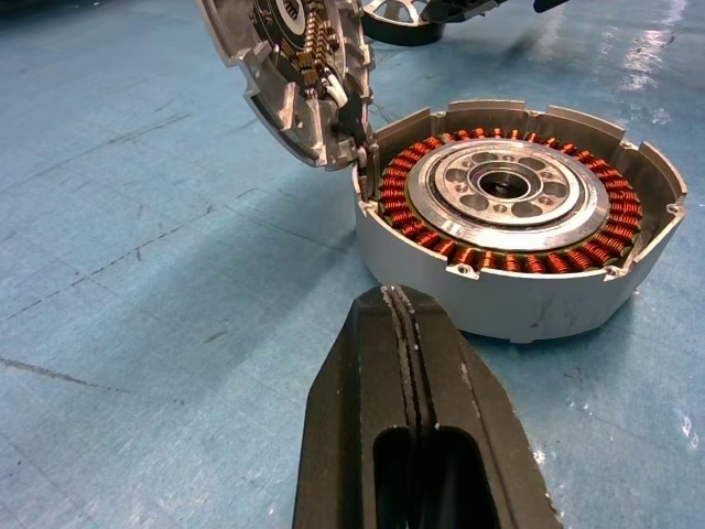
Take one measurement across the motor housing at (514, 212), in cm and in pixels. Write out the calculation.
Physical size ≈ 9.2 cm
Edge pixels: (378, 132), (637, 285)
Size in the image = √((637 − 378)² + (285 − 132)²) = 301 px
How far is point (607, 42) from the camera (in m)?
0.302
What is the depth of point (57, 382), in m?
0.119
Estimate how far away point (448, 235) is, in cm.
12.3
